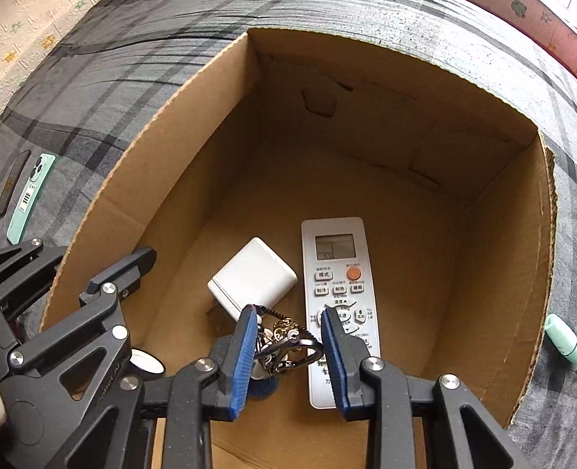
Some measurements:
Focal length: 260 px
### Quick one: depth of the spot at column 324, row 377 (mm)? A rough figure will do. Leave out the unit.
141

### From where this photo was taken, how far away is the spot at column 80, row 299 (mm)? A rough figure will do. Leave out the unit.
95

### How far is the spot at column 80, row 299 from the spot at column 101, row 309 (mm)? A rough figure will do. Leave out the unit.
18

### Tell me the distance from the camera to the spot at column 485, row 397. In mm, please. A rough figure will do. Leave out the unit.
74

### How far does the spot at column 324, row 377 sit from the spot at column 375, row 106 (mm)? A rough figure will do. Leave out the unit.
189

